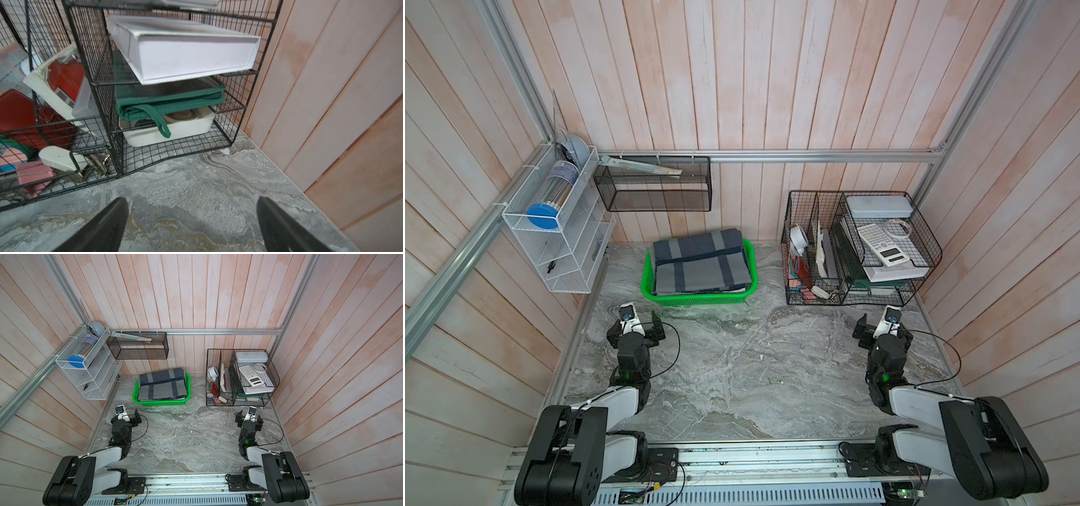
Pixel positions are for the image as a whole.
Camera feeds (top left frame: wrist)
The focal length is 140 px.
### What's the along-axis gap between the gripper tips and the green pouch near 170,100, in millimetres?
Roughly 144 millimetres ahead of the tips.

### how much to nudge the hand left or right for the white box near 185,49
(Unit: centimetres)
It comes to 1.1 centimetres left.

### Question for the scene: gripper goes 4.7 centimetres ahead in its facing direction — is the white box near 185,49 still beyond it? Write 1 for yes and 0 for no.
1

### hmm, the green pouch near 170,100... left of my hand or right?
Left, that's it.

